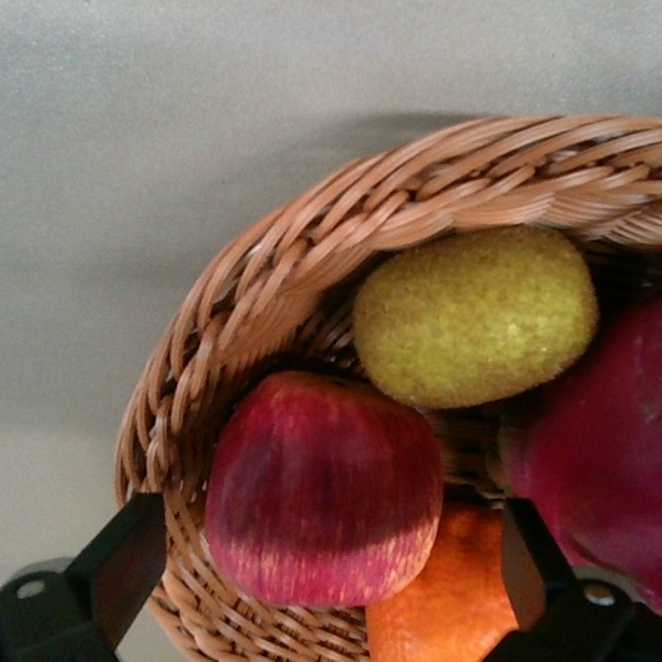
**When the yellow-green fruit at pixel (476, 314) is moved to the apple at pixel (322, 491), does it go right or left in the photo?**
Left

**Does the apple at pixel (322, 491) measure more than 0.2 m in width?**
No

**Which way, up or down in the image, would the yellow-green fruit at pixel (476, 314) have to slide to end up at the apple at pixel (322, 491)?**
Down

